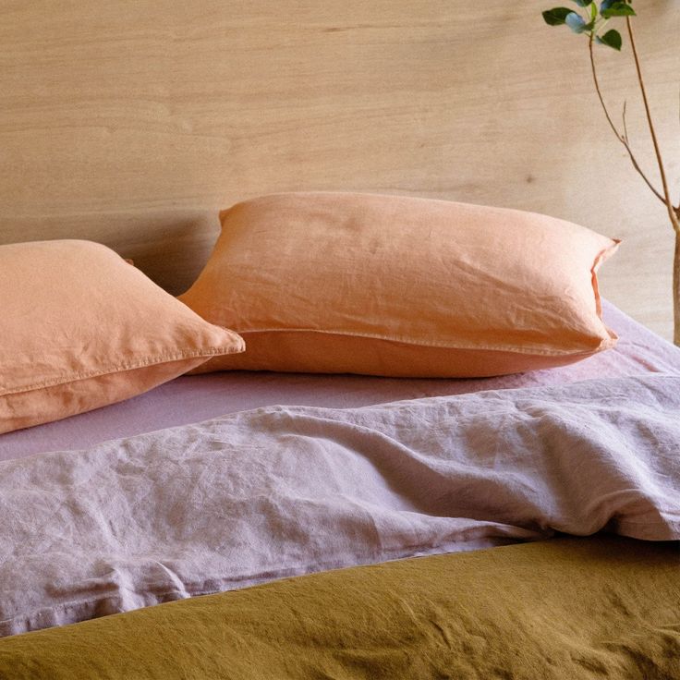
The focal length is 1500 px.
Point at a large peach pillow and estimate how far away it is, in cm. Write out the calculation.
Location: (402, 285)
Opposite edges: (199, 278), (598, 297)
Apparent size = √((598 - 199)² + (297 - 278)²) = 399 px
True size ≈ 61.4 cm
Depth = focal length × true size / apparent size = 1500 × 61.4 / 399 = 230.8 cm
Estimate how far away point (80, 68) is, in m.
2.526
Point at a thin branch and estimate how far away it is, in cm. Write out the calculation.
Location: (653, 131)
Opposite edges: (627, 17), (679, 233)
Apparent size = √((679 - 627)² + (233 - 17)²) = 222 px
True size ≈ 41.2 cm
Depth = focal length × true size / apparent size = 1500 × 41.2 / 222 = 278.4 cm
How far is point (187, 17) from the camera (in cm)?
255.2
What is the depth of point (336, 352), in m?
2.287
